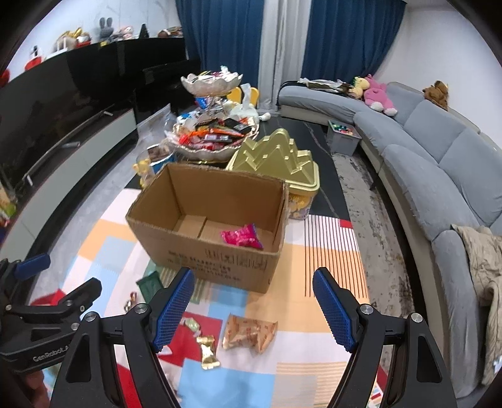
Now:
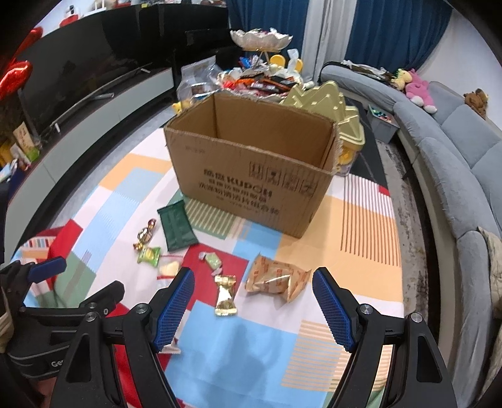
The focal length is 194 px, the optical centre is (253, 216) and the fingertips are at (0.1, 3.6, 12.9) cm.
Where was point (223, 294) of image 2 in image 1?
[206, 352]
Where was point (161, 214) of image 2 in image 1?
[140, 286]
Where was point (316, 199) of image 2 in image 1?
[269, 270]
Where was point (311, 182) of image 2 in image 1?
[261, 261]
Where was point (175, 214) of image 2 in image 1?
[152, 284]
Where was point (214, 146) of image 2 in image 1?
[172, 237]
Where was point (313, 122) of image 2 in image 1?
[263, 185]
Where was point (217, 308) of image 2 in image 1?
[203, 363]
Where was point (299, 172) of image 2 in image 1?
[249, 256]
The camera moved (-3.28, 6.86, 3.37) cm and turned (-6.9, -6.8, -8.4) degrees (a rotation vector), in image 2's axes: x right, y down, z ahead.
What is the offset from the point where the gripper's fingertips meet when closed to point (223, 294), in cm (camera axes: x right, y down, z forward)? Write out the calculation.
In image 1: (206, 352)
Lens distortion: too large to triangulate
Depth ~ 24.9 cm
Right of the camera ~ -4.1 cm
Down from the camera ~ 10.8 cm
From the fingertips = (right, down, depth) - fingertips = (-4.1, 10.8, 24.9) - (0.1, 3.6, 12.9) = (-4.2, 7.2, 12.0) cm
If I closed now, would that point be between the fingertips? no
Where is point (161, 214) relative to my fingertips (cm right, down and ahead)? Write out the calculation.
In image 1: (140, 286)
Lens distortion: too large to triangulate
Depth ~ 31.7 cm
Right of the camera ~ -16.4 cm
Down from the camera ~ -0.2 cm
From the fingertips = (right, down, depth) - fingertips = (-16.4, -0.2, 31.7) - (0.1, 3.6, 12.9) = (-16.5, -3.8, 18.8) cm
If I closed now, would that point be between the fingertips? no
